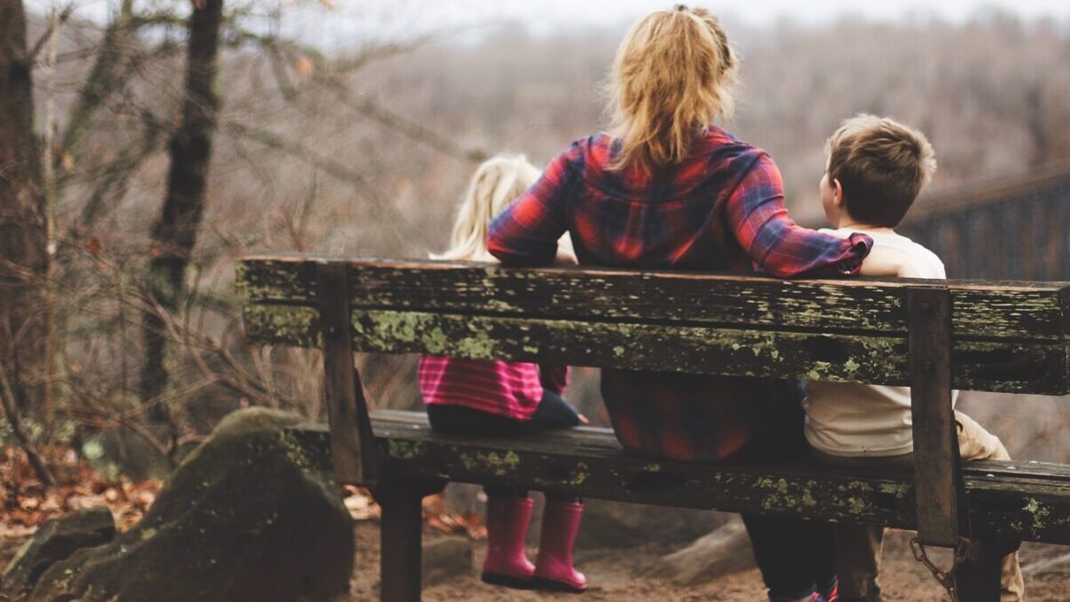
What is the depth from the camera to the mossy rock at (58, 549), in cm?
451.2
